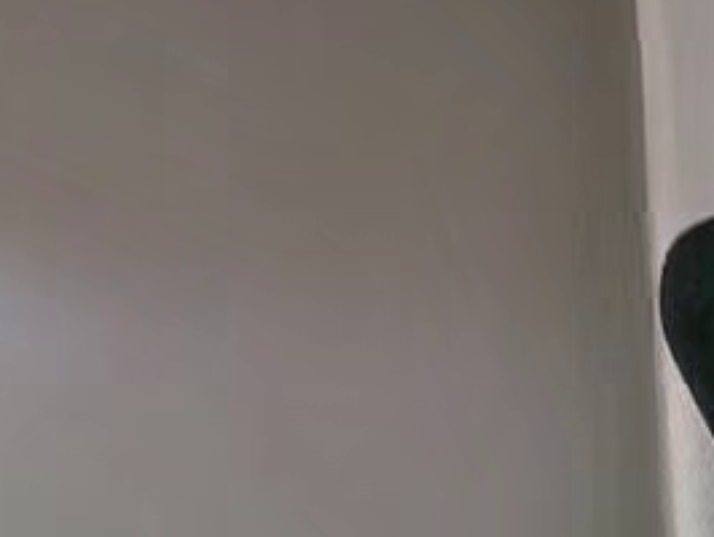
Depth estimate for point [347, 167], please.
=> Somewhere near 82.8 centimeters.
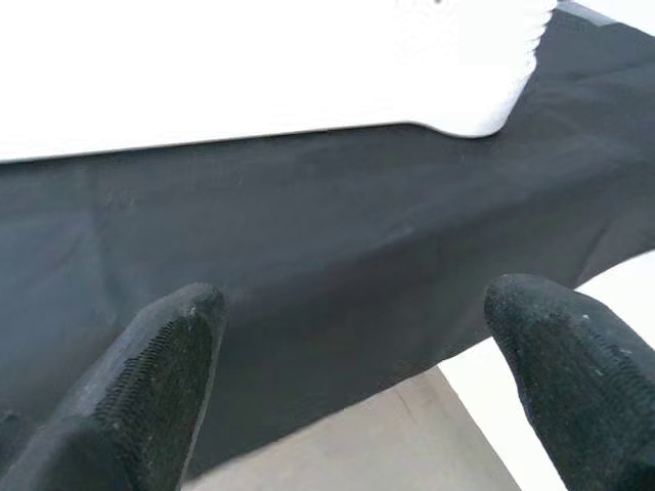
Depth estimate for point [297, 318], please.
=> Somewhere near 20.3 centimeters.
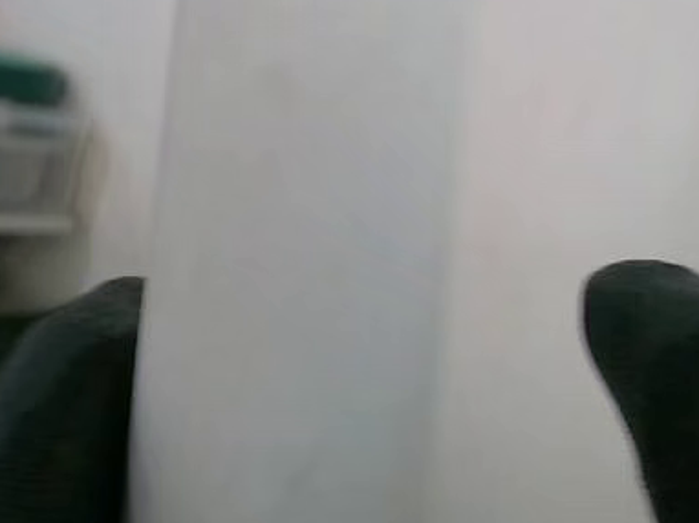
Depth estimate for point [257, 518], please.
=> Somewhere near 7.0 centimeters.
